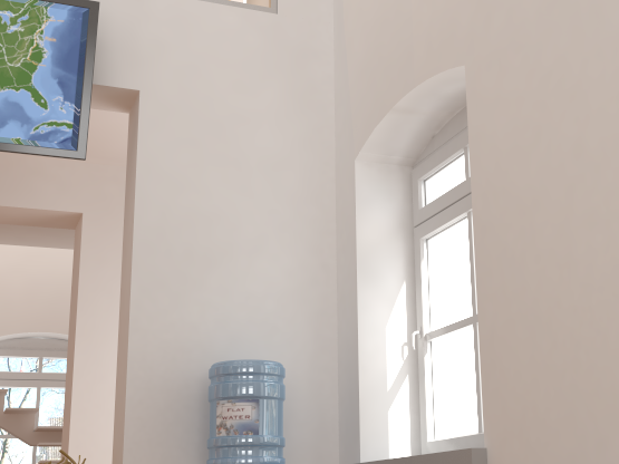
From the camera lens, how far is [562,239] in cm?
340

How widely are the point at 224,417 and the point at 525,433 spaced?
1720 millimetres

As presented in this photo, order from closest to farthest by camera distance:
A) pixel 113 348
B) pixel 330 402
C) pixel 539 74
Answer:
pixel 539 74 < pixel 330 402 < pixel 113 348

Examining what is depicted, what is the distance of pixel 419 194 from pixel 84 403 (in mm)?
3289

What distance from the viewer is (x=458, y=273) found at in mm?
5455

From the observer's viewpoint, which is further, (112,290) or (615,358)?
(112,290)

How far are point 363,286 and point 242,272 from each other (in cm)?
66

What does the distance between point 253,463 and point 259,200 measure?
151 cm

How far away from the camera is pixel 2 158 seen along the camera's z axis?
7596mm

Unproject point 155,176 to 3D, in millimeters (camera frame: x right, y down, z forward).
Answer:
(-811, -294, 5353)

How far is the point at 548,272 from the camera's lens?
3.47 m

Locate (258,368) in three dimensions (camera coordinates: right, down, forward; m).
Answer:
(-0.24, 0.66, 4.80)

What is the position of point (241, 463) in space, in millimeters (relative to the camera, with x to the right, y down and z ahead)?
(-313, 1079, 4679)

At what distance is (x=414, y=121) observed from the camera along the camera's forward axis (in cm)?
511

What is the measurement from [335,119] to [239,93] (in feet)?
1.90

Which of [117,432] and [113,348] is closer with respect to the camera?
[117,432]

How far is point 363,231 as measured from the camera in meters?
5.33

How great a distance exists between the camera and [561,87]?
348 centimetres

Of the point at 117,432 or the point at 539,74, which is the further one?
the point at 117,432

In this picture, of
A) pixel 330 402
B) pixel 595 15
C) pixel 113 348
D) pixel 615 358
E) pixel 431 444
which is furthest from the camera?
pixel 113 348

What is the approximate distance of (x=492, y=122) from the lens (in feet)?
13.0

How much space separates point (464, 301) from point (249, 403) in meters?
1.38

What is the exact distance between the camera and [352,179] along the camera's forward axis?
17.8ft
